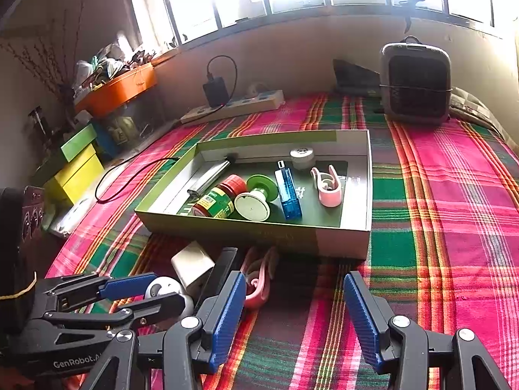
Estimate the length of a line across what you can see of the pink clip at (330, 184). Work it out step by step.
Physical span ≈ 2.5 cm
Endpoints: (316, 188), (341, 182)
Span in pixels = √((341 − 316)² + (188 − 182)²) = 26 px
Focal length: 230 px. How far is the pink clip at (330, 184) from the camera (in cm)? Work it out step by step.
Distance from the camera = focal length × physical span ÷ span in pixels = 230 × 2.5 ÷ 26 = 22.1 cm
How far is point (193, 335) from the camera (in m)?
0.069
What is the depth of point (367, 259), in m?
0.171
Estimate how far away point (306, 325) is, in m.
0.145
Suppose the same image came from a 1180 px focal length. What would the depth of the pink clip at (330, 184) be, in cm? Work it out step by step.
Distance from the camera = focal length × physical span ÷ span in pixels = 1180 × 2.5 ÷ 26 = 113.5 cm
